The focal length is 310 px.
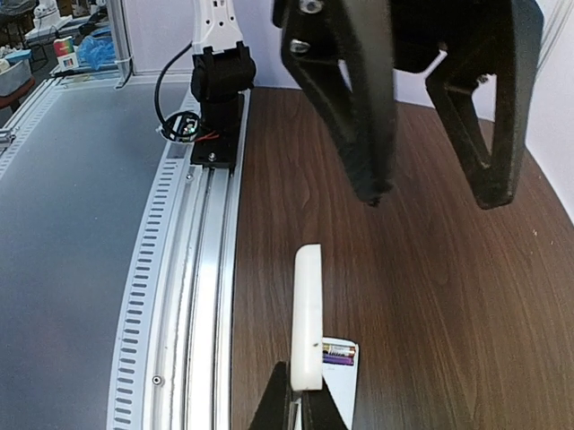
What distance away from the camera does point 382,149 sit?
71 millimetres

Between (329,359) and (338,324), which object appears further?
(338,324)

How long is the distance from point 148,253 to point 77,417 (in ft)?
0.707

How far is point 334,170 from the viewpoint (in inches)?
18.32

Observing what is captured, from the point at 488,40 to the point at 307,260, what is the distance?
0.328 ft

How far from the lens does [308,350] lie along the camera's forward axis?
0.252 feet

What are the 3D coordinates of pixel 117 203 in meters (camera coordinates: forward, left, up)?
(0.381, 0.244, 0.013)

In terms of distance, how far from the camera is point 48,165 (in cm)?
40.9

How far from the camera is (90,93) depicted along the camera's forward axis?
54.6 cm

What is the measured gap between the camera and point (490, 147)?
23.08 inches

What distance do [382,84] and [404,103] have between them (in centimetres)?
64.9

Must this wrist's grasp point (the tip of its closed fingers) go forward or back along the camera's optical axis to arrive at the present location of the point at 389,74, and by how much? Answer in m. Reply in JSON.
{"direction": "back", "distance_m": 0.026}

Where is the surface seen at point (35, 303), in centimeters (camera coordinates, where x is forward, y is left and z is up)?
(27.4, 32.0, -11.3)

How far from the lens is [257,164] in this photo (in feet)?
1.494

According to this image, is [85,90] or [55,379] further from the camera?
[85,90]

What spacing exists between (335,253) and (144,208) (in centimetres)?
26.2

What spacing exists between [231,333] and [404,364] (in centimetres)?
19.4

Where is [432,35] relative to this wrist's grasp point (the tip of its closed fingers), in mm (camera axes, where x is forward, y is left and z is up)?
(11, -58, 129)

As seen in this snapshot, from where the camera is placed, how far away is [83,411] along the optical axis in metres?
0.218

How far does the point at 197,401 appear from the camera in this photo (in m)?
0.251

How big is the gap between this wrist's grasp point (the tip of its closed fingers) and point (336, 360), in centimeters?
21.9

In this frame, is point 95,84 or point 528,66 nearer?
point 528,66

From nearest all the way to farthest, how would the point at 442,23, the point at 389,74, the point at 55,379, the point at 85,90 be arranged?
the point at 389,74
the point at 442,23
the point at 55,379
the point at 85,90

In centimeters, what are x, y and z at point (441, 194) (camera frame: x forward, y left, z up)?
(46.3, -24.9, 3.1)

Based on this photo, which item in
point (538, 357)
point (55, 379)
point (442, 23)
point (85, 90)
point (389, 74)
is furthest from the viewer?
point (85, 90)

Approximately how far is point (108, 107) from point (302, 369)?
0.631 meters

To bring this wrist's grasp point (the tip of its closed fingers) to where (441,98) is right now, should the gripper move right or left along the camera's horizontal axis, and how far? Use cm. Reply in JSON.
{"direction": "right", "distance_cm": 6.2}
